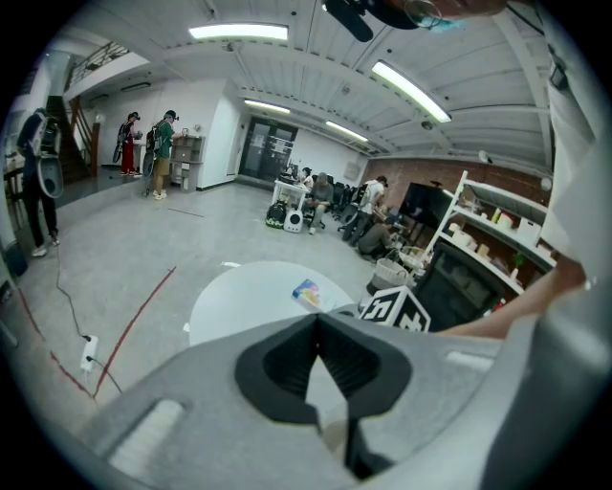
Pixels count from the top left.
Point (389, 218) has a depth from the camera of 110.8 inches.
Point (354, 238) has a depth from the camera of 108.1 inches.
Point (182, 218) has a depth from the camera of 65.9 inches.
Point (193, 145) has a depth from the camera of 89.6 inches.
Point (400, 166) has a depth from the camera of 132.9 inches.
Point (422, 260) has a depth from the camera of 72.8 inches.
